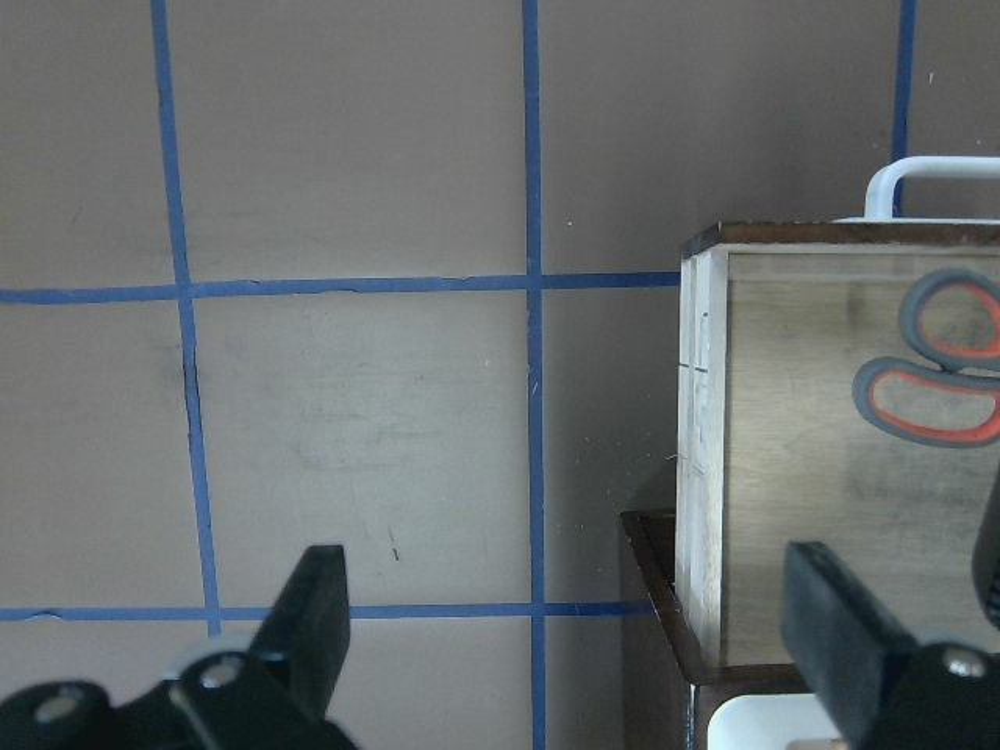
Question: gripper pushed 15 cm where it points... still short of the handles at (939,367)?
Answer: yes

Question: The handles at (939,367) on the left side of the tool?
Answer: no

